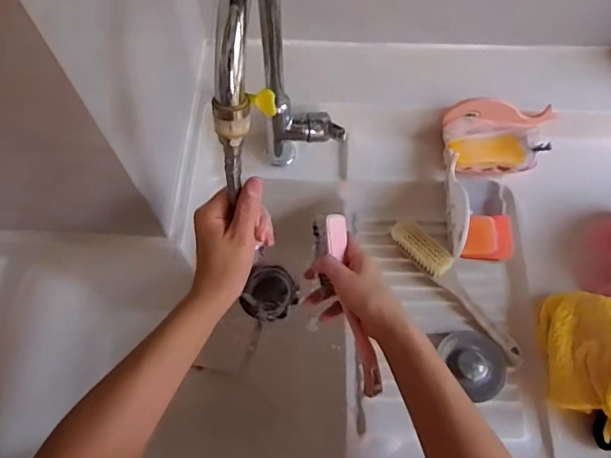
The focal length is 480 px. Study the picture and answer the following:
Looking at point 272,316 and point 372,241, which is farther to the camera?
point 272,316

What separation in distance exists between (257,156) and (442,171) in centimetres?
27.7

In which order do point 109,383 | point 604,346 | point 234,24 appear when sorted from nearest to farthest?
point 234,24, point 109,383, point 604,346

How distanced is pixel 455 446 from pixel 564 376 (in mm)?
206

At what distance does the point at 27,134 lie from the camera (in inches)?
30.32

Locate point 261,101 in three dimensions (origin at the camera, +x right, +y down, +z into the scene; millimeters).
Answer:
(-37, -105, 390)

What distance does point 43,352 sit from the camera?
684 millimetres

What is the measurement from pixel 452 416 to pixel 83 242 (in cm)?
57.8

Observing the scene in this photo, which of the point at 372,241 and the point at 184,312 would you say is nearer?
the point at 184,312

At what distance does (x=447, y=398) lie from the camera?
1.482ft

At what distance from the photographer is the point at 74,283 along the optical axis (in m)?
0.733

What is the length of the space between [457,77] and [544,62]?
0.139 m

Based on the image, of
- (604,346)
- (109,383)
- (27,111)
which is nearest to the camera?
(109,383)

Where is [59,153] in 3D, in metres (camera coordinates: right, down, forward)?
(-0.431, -0.134, 0.828)

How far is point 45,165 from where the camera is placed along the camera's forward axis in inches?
32.14

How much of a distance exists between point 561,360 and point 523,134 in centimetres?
31.3

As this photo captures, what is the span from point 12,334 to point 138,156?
1.134ft

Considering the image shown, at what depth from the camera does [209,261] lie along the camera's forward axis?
1.477 ft

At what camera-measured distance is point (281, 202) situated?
0.852 meters

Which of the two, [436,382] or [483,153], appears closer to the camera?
[436,382]

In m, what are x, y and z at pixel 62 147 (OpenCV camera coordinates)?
(-0.425, -0.143, 0.826)

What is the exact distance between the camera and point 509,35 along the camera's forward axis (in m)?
0.797

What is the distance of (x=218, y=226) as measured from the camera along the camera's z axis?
448mm
